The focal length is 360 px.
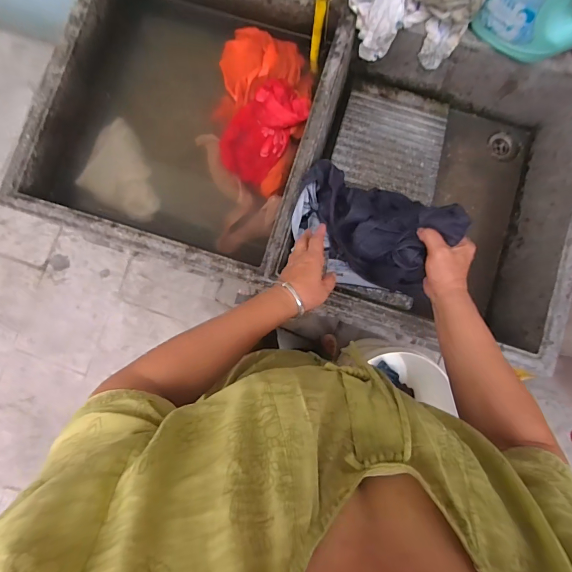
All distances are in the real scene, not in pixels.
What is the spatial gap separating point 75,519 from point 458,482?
8.60 inches

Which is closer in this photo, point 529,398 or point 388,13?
point 529,398

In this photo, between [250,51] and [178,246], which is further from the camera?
[250,51]

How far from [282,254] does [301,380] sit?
346 millimetres

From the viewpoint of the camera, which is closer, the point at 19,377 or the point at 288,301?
the point at 288,301

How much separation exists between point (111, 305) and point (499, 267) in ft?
4.178

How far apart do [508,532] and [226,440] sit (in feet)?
0.567

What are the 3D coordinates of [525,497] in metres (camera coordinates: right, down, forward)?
(0.153, 0.134, 0.241)

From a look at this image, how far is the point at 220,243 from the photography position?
723mm

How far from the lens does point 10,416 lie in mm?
1378

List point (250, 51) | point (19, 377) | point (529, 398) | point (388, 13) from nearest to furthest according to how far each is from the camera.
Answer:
point (529, 398) < point (388, 13) < point (250, 51) < point (19, 377)

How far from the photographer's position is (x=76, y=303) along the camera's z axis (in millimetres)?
1366

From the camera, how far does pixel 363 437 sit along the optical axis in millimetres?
269

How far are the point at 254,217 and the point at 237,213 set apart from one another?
0.039 meters

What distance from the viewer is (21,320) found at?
1401 millimetres

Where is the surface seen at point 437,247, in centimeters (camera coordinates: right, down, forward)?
(20.3, -5.3, 47.6)

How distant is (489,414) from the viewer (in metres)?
0.398

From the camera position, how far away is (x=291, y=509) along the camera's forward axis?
19.6cm

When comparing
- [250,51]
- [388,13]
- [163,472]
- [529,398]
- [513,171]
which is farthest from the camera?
[513,171]

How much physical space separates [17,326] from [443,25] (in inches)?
65.36

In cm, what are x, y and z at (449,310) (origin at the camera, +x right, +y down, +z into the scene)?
(21.4, 2.9, 47.1)

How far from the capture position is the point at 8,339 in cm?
140.3

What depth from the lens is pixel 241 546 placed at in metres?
0.179
